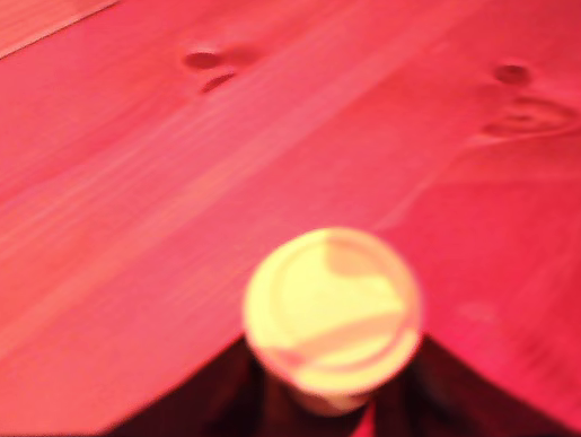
Operator: How do the capsule located at (333,311) and the table located at (115,207) compare, which is closer to the camera?
Robot: The capsule.
Operator: i need the depth for the spot at (130,142)
Roughly is fine.
Robot: 19 cm.
Operator: What distance is the spot at (414,254) from the camera at? Roughly is fine.
Robot: 16 cm.
Operator: the depth at the spot at (270,11)? Roughly is fine.
Robot: 24 cm.
Operator: How much greater is the camera distance to the spot at (77,157) than to the spot at (531,258)? Roughly is fine.
Robot: 3 cm.
Operator: Compute the depth of the spot at (311,436) in camera coordinates. Roughly is fine.
Robot: 12 cm.
Operator: distance from camera to the spot at (280,213)? Roughly is fine.
Robot: 17 cm.
Operator: How far is the table located at (115,207) away from the capsule located at (333,311)? Roughly is fine.
Robot: 10 cm.
